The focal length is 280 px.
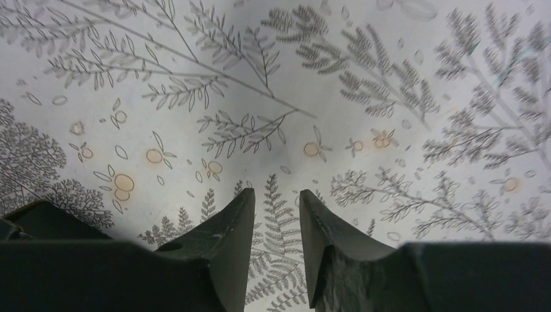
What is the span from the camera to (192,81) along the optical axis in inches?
5.72

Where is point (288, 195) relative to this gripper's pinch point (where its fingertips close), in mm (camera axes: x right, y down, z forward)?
(7, 4, 19)

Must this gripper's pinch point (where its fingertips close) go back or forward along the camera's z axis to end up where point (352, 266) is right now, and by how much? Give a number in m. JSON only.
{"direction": "back", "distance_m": 0.104}

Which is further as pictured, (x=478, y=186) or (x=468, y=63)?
(x=478, y=186)

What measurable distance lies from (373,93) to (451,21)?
0.178 feet

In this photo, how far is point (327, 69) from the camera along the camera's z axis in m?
0.149

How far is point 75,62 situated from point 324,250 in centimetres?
14.9

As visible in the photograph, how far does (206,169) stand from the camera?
0.524 feet

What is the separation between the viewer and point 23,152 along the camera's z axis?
148 mm

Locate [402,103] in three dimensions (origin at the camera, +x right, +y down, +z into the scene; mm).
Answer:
(70, -31, 158)

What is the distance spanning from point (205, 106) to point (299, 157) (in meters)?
0.059

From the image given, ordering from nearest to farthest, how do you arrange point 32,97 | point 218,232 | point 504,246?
point 504,246, point 218,232, point 32,97

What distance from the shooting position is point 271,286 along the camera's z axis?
0.613ft

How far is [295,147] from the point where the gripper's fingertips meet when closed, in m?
0.029

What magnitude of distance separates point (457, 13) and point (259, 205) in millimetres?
150

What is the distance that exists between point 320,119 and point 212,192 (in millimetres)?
75

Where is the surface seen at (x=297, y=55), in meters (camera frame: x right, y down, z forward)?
(0.010, -0.054, 0.146)

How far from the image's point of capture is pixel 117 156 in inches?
6.03

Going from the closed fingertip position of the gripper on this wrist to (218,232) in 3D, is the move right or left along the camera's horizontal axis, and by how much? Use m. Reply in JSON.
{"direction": "left", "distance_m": 0.017}

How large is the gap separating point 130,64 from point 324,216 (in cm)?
12.0

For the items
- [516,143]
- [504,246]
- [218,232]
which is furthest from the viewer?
[516,143]

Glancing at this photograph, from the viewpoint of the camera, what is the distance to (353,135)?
0.161 m

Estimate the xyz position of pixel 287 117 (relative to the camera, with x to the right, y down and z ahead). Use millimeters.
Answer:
(5, -23, 155)

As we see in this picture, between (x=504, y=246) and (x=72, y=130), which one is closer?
(x=504, y=246)

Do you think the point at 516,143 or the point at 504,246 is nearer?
the point at 504,246

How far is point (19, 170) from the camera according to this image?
0.151 metres

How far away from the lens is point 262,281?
18.5cm
